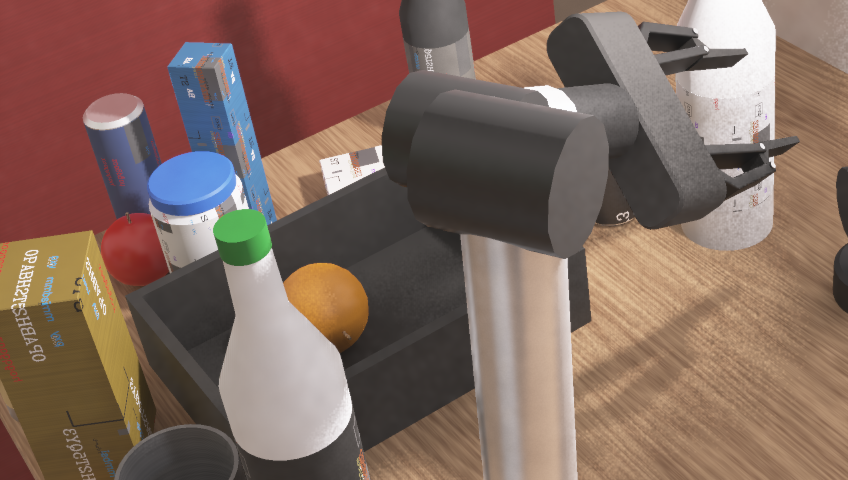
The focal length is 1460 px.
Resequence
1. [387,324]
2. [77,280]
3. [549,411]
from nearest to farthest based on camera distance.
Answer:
1. [549,411]
2. [77,280]
3. [387,324]

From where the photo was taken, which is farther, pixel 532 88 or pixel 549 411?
pixel 532 88

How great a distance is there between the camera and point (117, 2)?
151.0 cm

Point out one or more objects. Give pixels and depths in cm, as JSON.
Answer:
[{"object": "bottle", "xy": [281, 371], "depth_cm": 85.0}]

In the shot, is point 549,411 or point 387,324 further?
point 387,324

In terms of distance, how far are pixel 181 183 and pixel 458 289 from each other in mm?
242

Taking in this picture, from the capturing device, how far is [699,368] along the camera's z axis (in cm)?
110.2

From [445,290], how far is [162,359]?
23.9 cm

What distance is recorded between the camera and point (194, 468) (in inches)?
39.69

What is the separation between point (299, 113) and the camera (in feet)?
5.583

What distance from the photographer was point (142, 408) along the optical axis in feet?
3.627

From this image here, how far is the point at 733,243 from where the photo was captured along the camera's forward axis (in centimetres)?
119.7

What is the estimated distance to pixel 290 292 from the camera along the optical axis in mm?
1127

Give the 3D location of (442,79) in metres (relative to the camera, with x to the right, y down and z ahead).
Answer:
(0.010, -0.090, 0.815)

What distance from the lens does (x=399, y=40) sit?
1.728 m

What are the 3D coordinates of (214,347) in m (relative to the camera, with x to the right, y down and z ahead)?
(-0.171, 0.088, 1.193)

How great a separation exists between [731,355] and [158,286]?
0.447m

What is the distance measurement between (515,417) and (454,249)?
0.510 meters
